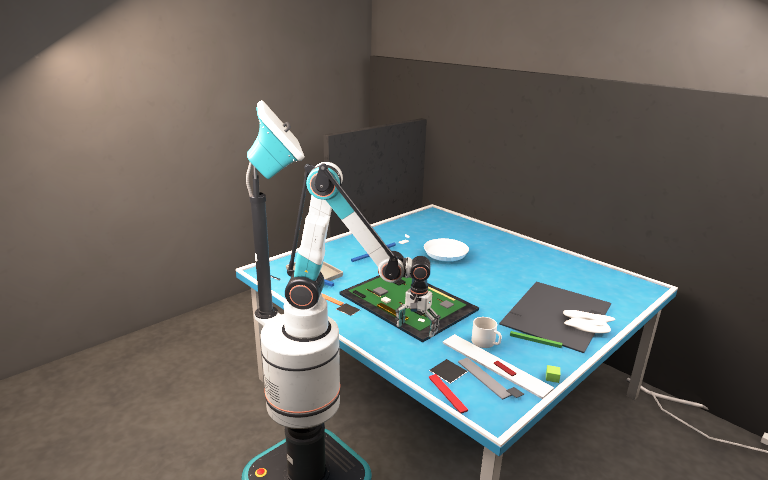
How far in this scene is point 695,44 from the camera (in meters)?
2.609

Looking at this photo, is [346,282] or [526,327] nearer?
[526,327]

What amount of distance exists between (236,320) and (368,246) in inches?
87.07

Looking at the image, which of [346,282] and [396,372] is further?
[346,282]

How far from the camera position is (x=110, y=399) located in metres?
2.926

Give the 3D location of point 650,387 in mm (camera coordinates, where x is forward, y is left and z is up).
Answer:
(3124, -1587, -878)

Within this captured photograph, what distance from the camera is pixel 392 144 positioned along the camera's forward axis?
3.691 m

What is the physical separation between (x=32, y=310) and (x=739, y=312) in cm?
389.0

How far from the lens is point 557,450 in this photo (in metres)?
2.654

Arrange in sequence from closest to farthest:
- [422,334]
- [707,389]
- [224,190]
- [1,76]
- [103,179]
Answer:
[422,334], [1,76], [707,389], [103,179], [224,190]

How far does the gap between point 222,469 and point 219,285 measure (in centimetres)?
165.7

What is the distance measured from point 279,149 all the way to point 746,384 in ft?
8.804

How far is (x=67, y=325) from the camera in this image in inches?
126.94

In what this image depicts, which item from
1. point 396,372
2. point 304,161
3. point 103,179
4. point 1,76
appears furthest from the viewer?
point 304,161

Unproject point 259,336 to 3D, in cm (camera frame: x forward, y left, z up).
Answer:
(295.5, 70.1, -54.4)

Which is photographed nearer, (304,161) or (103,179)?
(103,179)

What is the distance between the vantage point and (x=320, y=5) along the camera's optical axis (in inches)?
148.92

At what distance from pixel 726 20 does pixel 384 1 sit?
2.344m

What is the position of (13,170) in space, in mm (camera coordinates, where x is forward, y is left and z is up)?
(2788, 1969, 369)

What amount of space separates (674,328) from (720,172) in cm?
90.7

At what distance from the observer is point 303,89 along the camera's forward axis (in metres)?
3.897

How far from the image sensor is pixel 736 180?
2544 millimetres

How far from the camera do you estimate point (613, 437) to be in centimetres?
274.5
